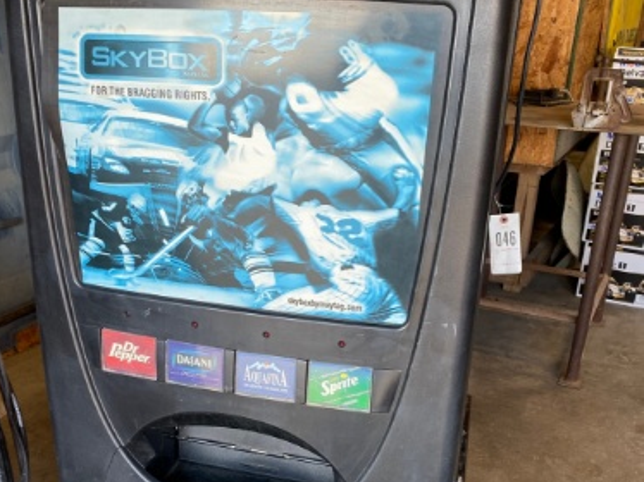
Q: What's farther from the viewpoint: the white paper tag or the dispensing opening?
A. the dispensing opening
B. the white paper tag
A: B. the white paper tag
Q: How wide do my fingers need to spread to hold the white paper tag?
A. 0.09 m
B. 0.05 m
A: B. 0.05 m
Q: How far is the white paper tag seen at column 505, row 243 located from the logo badge on machine seen at column 152, row 59?
A. 0.83 m
B. 2.38 m
C. 1.41 m
A: A. 0.83 m
Q: How far from the camera would you say the logo badge on machine seen at column 152, row 59 is?
A. 2.93 m
B. 1.44 m
A: B. 1.44 m
Q: Tell me how long the logo badge on machine seen at column 152, row 59 is, end to end.
A. 0.06 m
B. 0.10 m
C. 0.18 m
D. 0.03 m
A: C. 0.18 m
